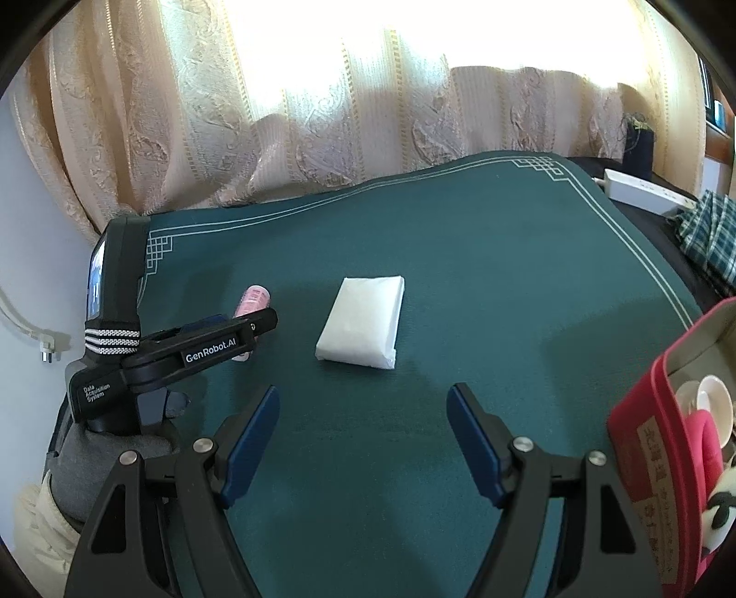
Q: Tell me if the surface at x=414, y=382 is farther away than the surface at x=440, y=448.
A: Yes
Q: If I'm looking through this camera, how far away is the surface at x=414, y=447 (inches)? Use a full sentence.
A: In this image, the depth of the surface at x=414, y=447 is roughly 5.6 inches.
Q: What's the straight distance from the surface at x=414, y=382 over to the surface at x=151, y=228 (inches)? Use a full sentence.
A: The actual distance between the surface at x=414, y=382 and the surface at x=151, y=228 is close to 20.3 inches.
